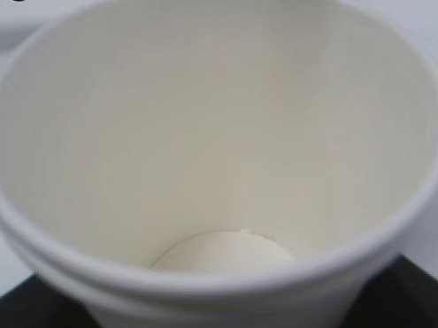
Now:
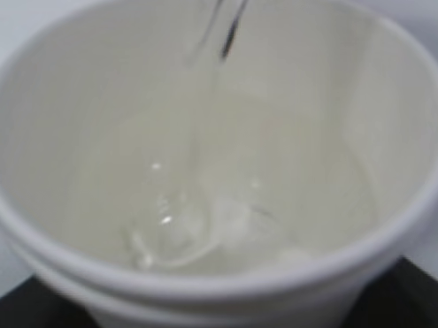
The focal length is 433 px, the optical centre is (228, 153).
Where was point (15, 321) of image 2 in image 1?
on the gripper
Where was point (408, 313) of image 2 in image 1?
on the gripper
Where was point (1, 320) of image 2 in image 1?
on the gripper
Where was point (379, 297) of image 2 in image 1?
on the gripper
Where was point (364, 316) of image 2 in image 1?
on the gripper
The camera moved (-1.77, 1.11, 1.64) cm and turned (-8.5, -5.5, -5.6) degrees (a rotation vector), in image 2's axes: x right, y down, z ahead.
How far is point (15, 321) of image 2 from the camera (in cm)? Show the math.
Match in image 1: it moves with the camera, so can't triangulate
Depth ≈ 7.1 cm
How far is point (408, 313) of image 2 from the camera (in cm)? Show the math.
Match in image 1: it moves with the camera, so can't triangulate
Depth ≈ 7.9 cm
